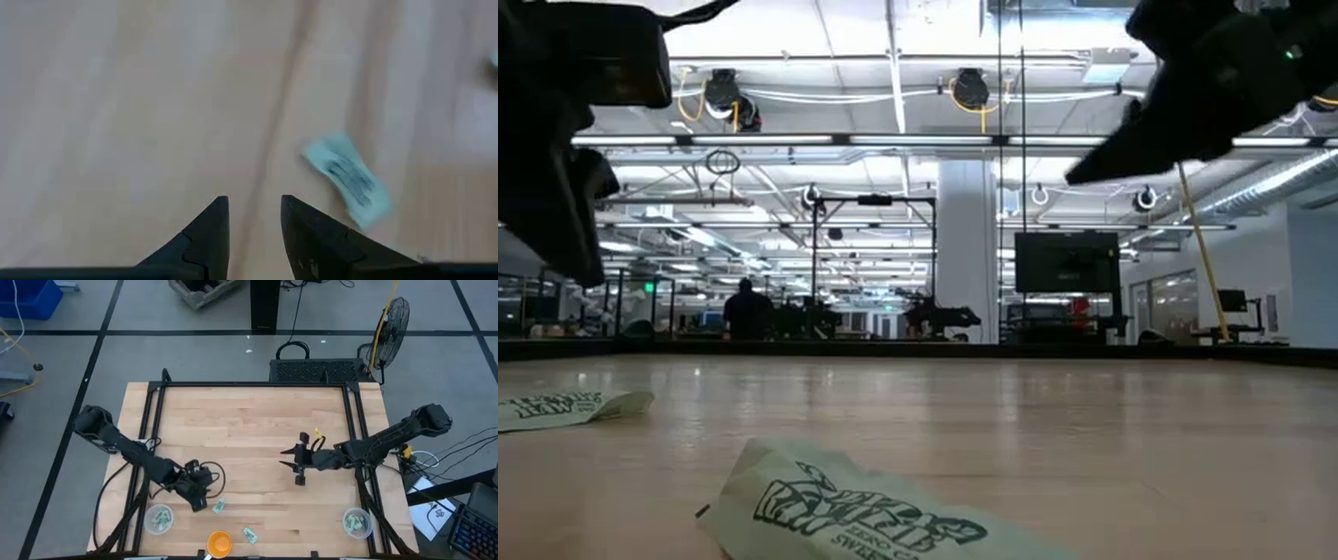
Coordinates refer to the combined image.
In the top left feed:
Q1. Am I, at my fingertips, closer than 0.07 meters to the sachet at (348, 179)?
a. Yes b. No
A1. b

